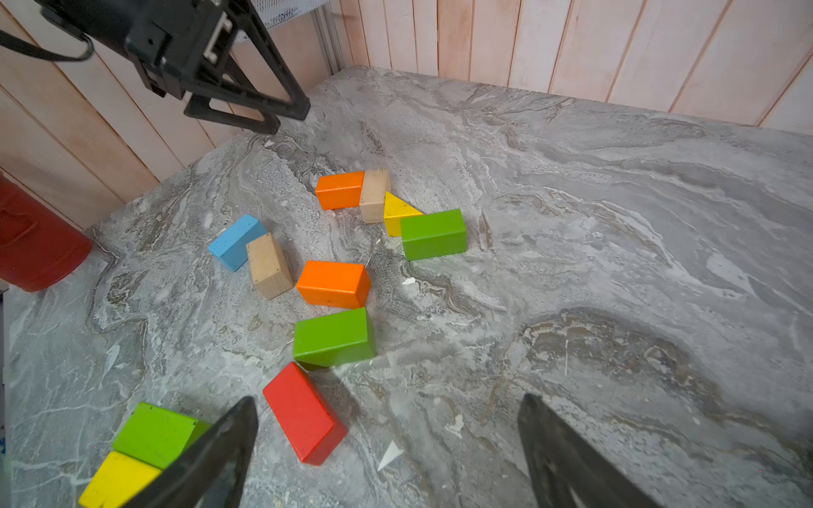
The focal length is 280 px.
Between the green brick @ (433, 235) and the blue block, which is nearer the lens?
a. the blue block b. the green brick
b. the green brick
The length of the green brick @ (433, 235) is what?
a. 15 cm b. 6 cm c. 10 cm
b. 6 cm
